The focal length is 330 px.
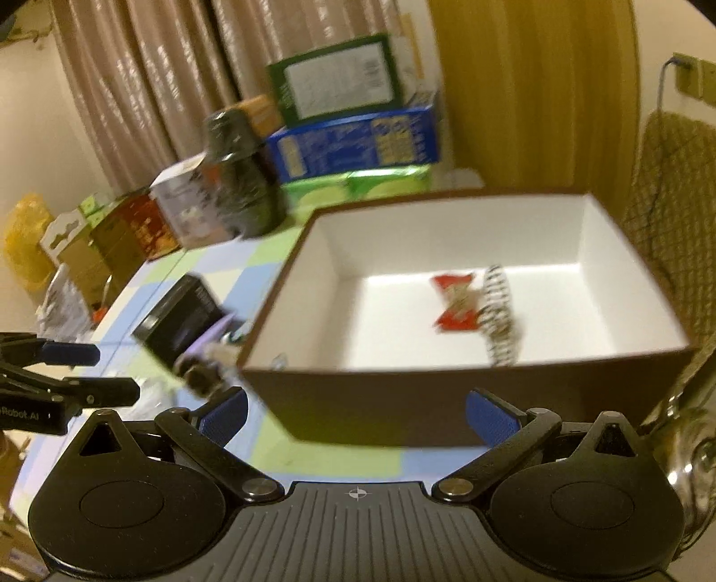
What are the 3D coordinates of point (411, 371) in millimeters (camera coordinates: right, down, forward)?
(32, 36, 195)

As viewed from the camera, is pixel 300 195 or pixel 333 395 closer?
pixel 333 395

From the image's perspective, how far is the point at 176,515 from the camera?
0.044m

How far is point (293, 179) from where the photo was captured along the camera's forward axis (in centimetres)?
55.7

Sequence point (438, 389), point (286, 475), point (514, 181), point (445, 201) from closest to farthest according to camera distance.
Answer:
point (438, 389) → point (286, 475) → point (445, 201) → point (514, 181)

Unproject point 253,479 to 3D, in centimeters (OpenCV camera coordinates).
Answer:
(-2.1, 3.4, 5.9)

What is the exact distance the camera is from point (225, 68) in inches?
46.63

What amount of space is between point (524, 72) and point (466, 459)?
711mm

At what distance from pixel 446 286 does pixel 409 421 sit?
0.180m

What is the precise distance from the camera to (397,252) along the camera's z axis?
0.426 m

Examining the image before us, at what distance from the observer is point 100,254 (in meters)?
1.042

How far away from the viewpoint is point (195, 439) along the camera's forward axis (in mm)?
72

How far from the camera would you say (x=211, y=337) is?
1.395ft

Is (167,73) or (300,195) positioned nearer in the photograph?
(300,195)

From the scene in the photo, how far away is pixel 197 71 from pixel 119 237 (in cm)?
85.3

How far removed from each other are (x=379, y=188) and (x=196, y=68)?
4.487 ft

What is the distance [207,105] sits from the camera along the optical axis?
1.284 meters

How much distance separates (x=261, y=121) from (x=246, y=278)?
11.36 inches

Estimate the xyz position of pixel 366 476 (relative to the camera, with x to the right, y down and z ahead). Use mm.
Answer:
(9, 144, 267)

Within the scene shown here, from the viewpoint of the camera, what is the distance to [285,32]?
3.495 feet

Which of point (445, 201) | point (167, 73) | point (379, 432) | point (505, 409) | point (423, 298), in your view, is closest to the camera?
point (505, 409)

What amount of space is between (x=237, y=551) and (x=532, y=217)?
414 mm

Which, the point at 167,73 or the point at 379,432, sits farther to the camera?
the point at 167,73
